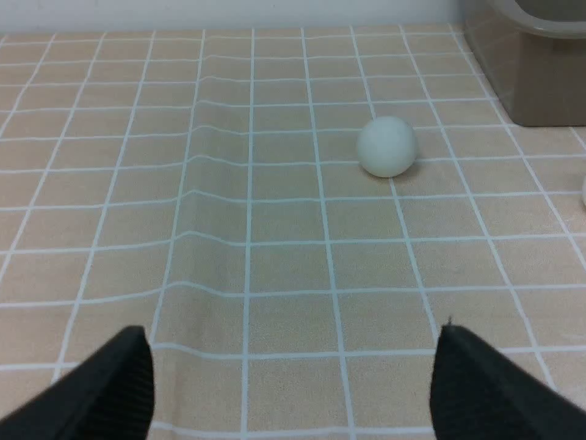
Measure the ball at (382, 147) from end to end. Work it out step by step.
Physical span ~ 3.9 cm
Opposite edges: (356, 147), (417, 147)
Span in the image = 417 - 356 = 61 px
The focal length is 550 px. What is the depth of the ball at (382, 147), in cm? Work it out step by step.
Distance from the camera = focal length * physical span / span in the image = 550 * 3.9 / 61 = 35.2 cm
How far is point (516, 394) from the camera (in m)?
0.088
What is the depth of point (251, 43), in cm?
51.8
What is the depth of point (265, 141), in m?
0.404
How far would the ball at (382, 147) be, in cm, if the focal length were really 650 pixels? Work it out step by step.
Distance from the camera = focal length * physical span / span in the image = 650 * 3.9 / 61 = 41.6 cm
